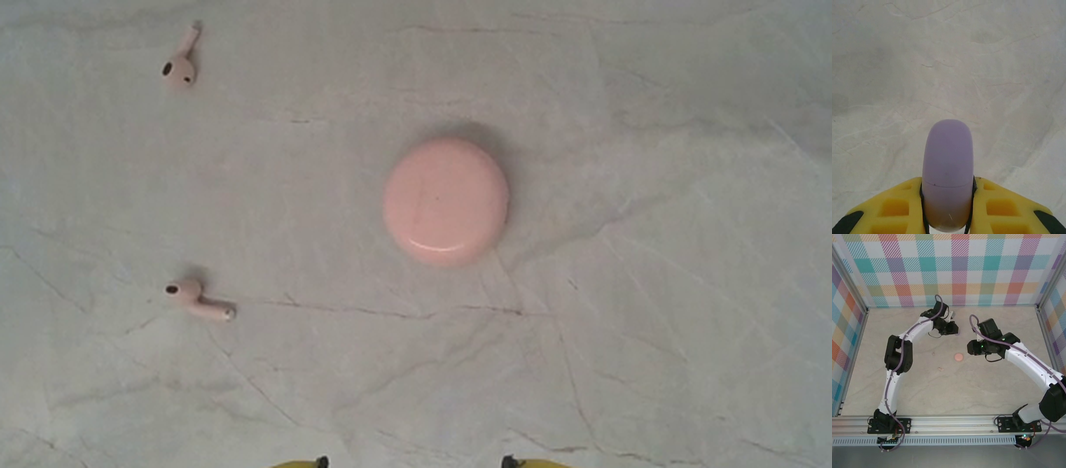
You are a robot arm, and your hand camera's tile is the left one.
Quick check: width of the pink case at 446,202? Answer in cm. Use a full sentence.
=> The real width of the pink case at 446,202 is roughly 4.9 centimeters.
